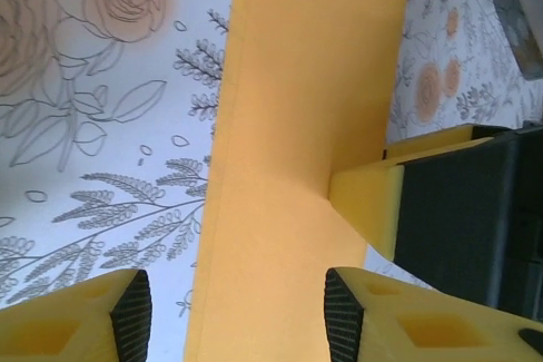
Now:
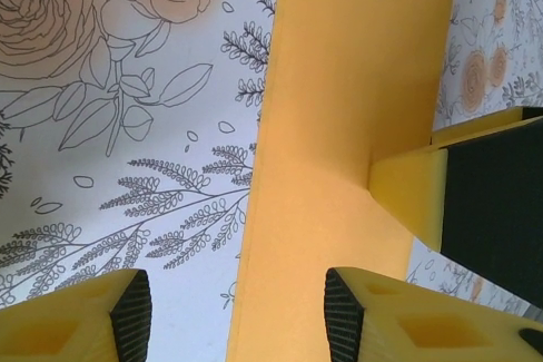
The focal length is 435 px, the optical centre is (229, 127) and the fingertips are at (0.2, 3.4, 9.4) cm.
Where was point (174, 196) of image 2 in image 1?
[128, 208]
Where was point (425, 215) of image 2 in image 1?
[381, 226]
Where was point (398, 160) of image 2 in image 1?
[358, 173]
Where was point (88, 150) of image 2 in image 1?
[40, 166]
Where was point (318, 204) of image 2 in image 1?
[275, 213]
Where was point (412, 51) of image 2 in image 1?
[365, 65]
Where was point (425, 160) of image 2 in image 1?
[383, 175]
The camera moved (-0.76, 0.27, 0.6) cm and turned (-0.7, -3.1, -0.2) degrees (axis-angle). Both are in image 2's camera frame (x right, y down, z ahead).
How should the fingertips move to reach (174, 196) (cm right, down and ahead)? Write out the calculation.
Same point in image 1: (128, 208)
Lens distortion: small
Without the rotation = (128, 208) rotated by (0.7, 3.1, 0.2) degrees = (152, 201)
Shift in x = 152 - 174 = -22 px
Pixels from centre = 152 - 229 = -77 px
Depth = (focal length · move right - pixels from centre · move ahead) / shift = (435 · (-0.76) - (-77) · 0.6) / (-22) = (-330.6 - (-46.2)) / (-22) = -284.4 / (-22) = 12.9 cm
Right of the camera = (x - centre x) · depth / focal length = (174 - 229) · 12.9 / 435 = -1.6 cm
Down from the camera = (y - centre y) · depth / focal length = (196 - 127) · 12.9 / 435 = 2.0 cm
From the fingertips = (right, down, depth) - fingertips = (-1.6, 2.0, 12.9) - (0.2, 3.4, 9.4) = (-1.8, -1.4, 3.5) cm
If I closed now, would that point be between the fingertips? no
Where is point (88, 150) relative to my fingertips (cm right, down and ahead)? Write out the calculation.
Same point in image 1: (40, 166)
Lens distortion: small
Without the rotation = (40, 166) rotated by (0.7, 3.1, 0.2) degrees = (67, 159)
Shift in x = 67 - 88 = -21 px
Pixels from centre = 67 - 229 = -162 px
Depth = (focal length · move right - pixels from centre · move ahead) / shift = (435 · (-0.76) - (-162) · 0.6) / (-21) = (-330.6 - (-97.2)) / (-21) = -233.4 / (-21) = 11.1 cm
Right of the camera = (x - centre x) · depth / focal length = (88 - 229) · 11.1 / 435 = -3.6 cm
Down from the camera = (y - centre y) · depth / focal length = (150 - 127) · 11.1 / 435 = 0.6 cm
From the fingertips = (right, down, depth) - fingertips = (-3.6, 0.6, 11.1) - (0.2, 3.4, 9.4) = (-3.8, -2.8, 1.7) cm
If I closed now, would that point be between the fingertips? no
